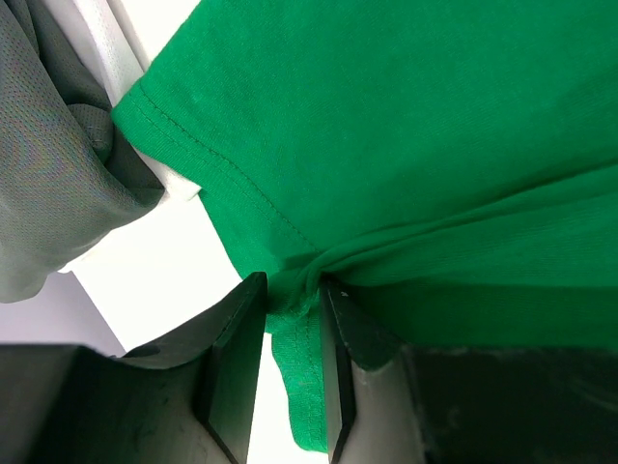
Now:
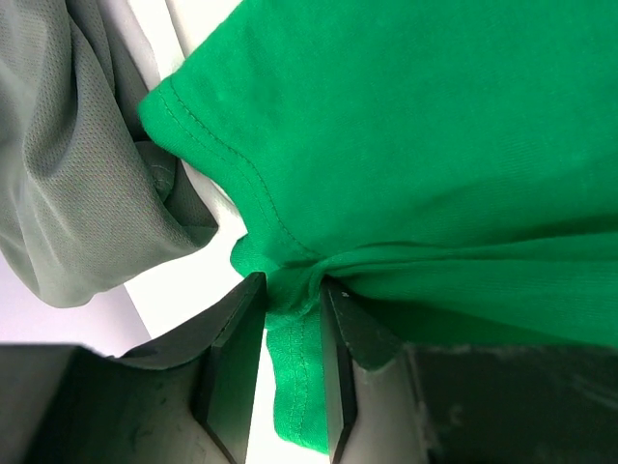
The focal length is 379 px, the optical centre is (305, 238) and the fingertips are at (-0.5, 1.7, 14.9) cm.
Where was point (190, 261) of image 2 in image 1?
[141, 229]
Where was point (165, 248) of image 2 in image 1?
[110, 212]
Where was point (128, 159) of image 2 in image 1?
[60, 117]
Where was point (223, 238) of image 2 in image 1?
[172, 202]
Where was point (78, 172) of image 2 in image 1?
[5, 133]
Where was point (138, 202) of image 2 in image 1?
[75, 163]
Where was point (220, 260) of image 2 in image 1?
[175, 228]
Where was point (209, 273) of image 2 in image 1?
[164, 247]
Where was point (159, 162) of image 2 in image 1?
[96, 124]
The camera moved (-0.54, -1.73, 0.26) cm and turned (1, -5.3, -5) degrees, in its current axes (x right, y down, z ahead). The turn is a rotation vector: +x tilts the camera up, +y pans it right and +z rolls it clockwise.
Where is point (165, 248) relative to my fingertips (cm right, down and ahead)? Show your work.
In image 1: (110, 212)
Lens distortion: small
With the camera's turn undone = (110, 212) rotated by (-1, 5.3, 5) degrees = (155, 205)
Shift in y = 205 − 248 = -43 px
Pixels from centre = 205 − 238 = -33 px
Depth = (focal length × move down − pixels from centre × move ahead) / shift = (379 × (-1.73) − (-33) × 0.26) / (-43) = (-655.67 − (-8.58)) / (-43) = -647.09 / (-43) = 15.0 cm
Right of the camera = (x − centre x) × depth / focal length = (165 − 305) × 15.0 / 379 = -5.5 cm
Down from the camera = (y − centre y) × depth / focal length = (248 − 238) × 15.0 / 379 = 0.4 cm
From the fingertips = (right, down, depth) − fingertips = (-5.5, 0.4, 15.0) − (-0.5, 1.7, 14.9) = (-5.0, -1.3, 0.1) cm
Between the fingers? no
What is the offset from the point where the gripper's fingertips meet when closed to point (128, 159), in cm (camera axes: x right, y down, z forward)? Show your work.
In image 1: (60, 117)
Lens distortion: small
With the camera's turn undone = (60, 117) rotated by (-1, 5.3, 5) degrees = (118, 112)
Shift in y = 112 − 159 = -47 px
Pixels from centre = 112 − 238 = -126 px
Depth = (focal length × move down − pixels from centre × move ahead) / shift = (379 × (-1.73) − (-126) × 0.26) / (-47) = (-655.67 − (-32.76)) / (-47) = -622.91 / (-47) = 13.3 cm
Right of the camera = (x − centre x) × depth / focal length = (128 − 305) × 13.3 / 379 = -6.2 cm
Down from the camera = (y − centre y) × depth / focal length = (159 − 238) × 13.3 / 379 = -2.8 cm
From the fingertips = (right, down, depth) − fingertips = (-6.2, -2.8, 13.3) − (-0.5, 1.7, 14.9) = (-5.7, -4.5, -1.6) cm
Between the fingers? no
